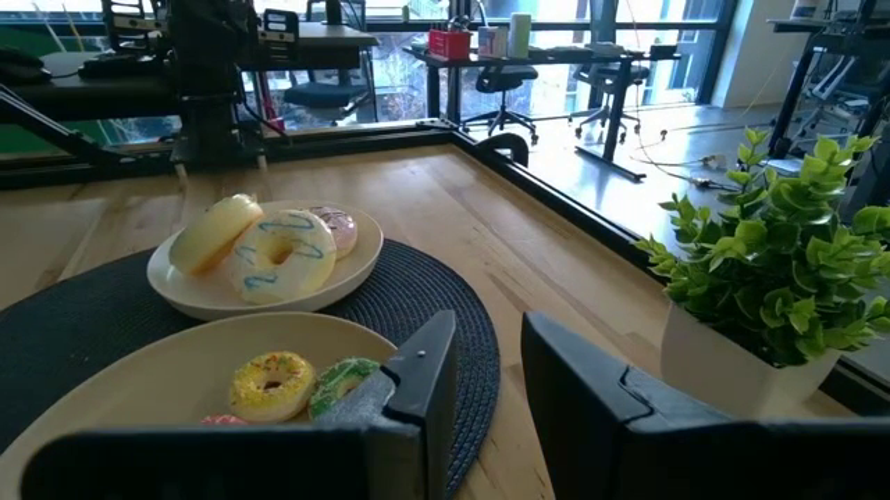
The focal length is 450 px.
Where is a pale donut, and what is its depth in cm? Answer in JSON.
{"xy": [205, 240], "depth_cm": 35.2}
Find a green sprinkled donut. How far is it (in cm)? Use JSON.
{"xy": [348, 374], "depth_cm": 25.9}
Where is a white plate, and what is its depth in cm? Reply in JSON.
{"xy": [189, 299], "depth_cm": 35.0}
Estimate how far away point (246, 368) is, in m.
0.27
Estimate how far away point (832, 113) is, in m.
3.11
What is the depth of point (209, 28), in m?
0.47
